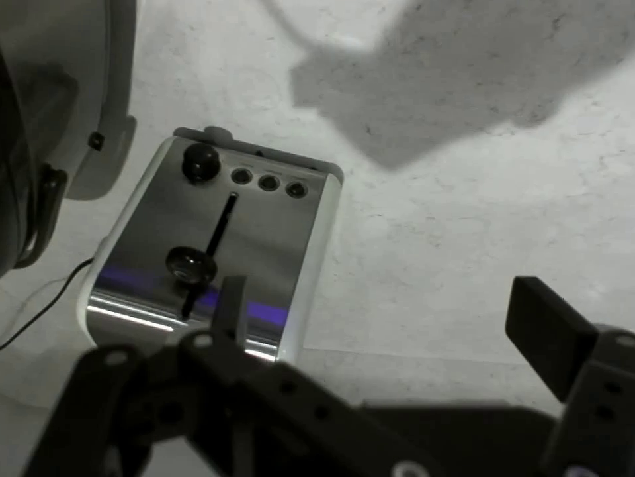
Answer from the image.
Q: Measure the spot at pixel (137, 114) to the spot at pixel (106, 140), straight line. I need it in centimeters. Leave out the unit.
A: 6.0
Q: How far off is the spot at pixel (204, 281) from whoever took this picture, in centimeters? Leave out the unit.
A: 30.8
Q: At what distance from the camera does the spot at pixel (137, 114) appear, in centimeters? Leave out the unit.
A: 41.8
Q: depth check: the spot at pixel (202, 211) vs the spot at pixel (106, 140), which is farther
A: spot at pixel (106, 140)
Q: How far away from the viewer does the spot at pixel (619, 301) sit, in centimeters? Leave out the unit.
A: 48.1
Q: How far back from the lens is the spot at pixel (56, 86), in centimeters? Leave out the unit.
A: 27.0
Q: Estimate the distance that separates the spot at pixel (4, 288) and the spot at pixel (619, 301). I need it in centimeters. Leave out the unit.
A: 92.7
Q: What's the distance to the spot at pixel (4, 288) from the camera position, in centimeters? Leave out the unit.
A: 84.3
